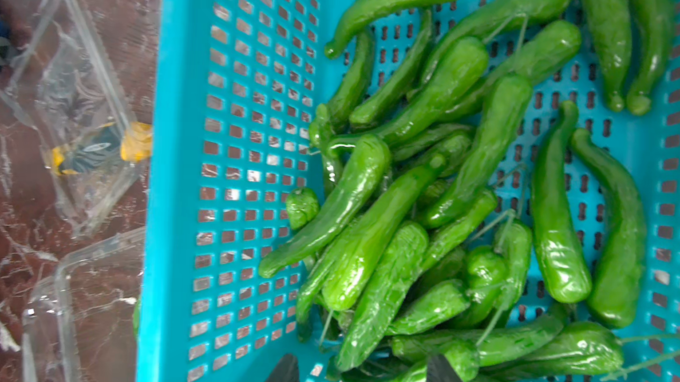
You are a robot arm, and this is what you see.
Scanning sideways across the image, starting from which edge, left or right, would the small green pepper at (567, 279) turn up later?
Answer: left
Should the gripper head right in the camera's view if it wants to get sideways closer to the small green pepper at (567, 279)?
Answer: yes
